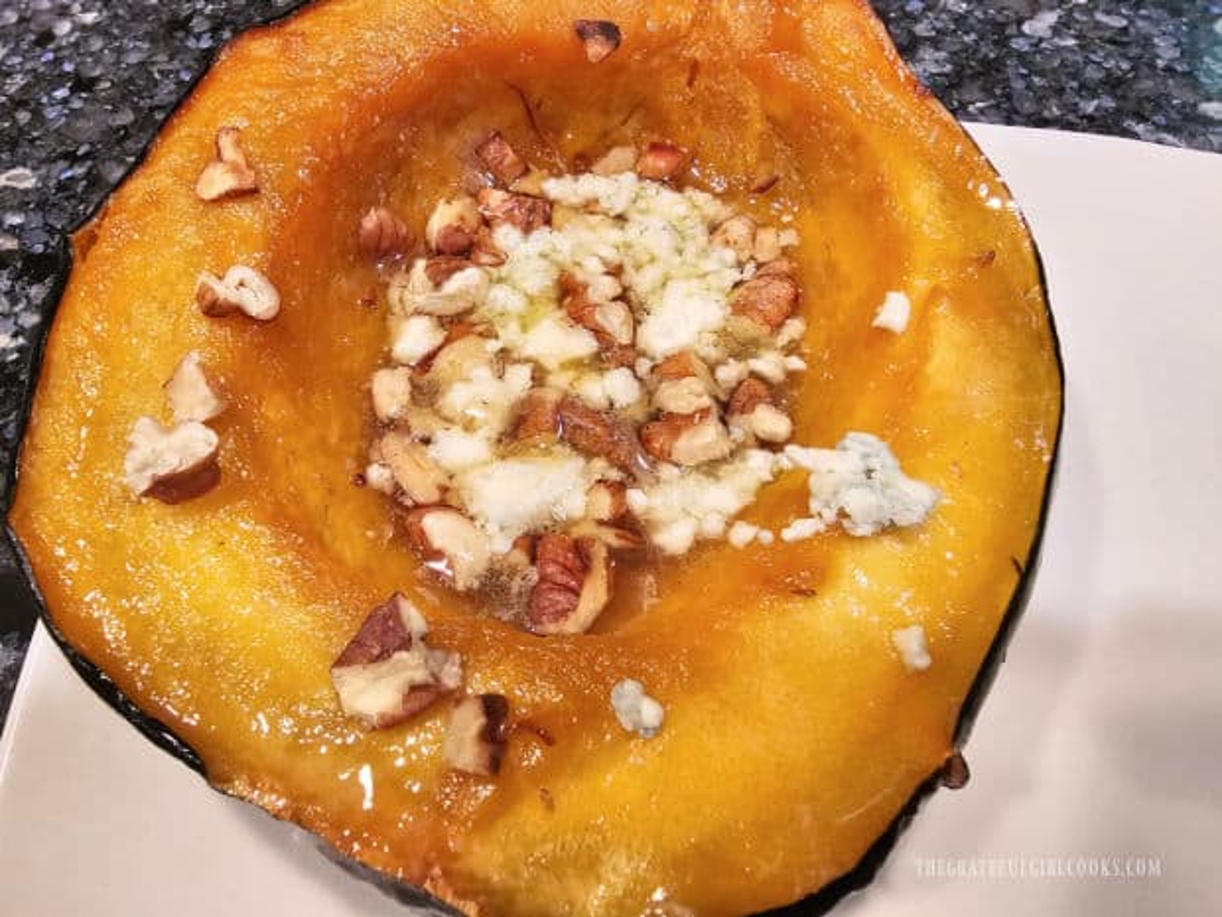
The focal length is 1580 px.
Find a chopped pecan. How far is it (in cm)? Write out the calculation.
Pixel: (393, 667)
Edges: (355, 716), (426, 622)
Size in pixels = √((426 − 355)² + (716 − 622)²) = 118 px
Physical size ≈ 1.3 cm
Distance = focal length × physical size ÷ size in pixels = 1580 × 1.3 ÷ 118 = 17.4 cm
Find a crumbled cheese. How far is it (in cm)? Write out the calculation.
Pixel: (862, 486)
Edges: (785, 452), (931, 511)
Size in pixels = √((931 − 785)² + (511 − 452)²) = 157 px
Physical size ≈ 1.9 cm
Distance = focal length × physical size ÷ size in pixels = 1580 × 1.9 ÷ 157 = 19.1 cm
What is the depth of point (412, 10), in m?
0.224
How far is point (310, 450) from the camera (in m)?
0.205
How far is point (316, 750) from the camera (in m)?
0.174
